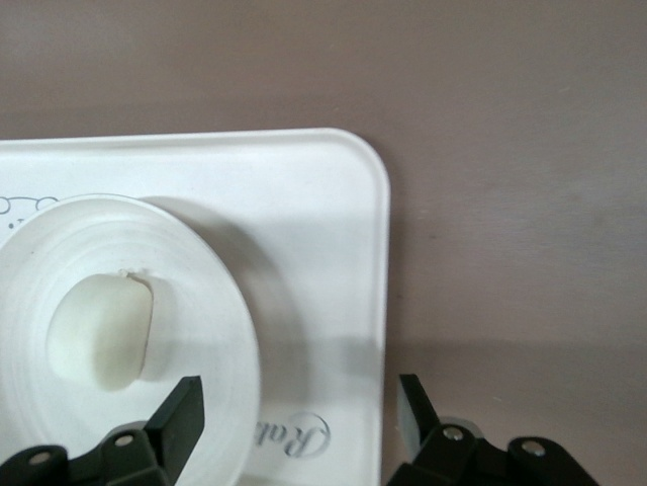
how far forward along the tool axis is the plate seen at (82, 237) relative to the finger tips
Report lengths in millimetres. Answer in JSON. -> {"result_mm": 97}
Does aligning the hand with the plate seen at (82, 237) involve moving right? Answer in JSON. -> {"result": false}
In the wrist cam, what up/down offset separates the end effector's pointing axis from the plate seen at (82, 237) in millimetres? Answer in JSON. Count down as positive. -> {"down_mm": -54}
